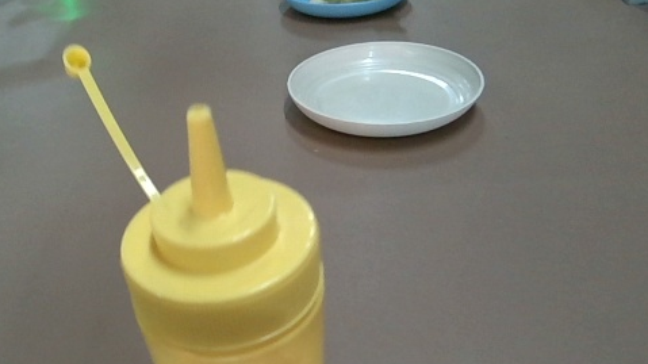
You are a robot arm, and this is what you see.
After applying np.flipud to the image, which would appear lower, the yellow squeeze bottle seen at 222,268 or the nozzle seen at 210,194?
the nozzle

Reading the picture upward from its lower edge, which comes last, the yellow squeeze bottle seen at 222,268 or the nozzle seen at 210,194?
the nozzle

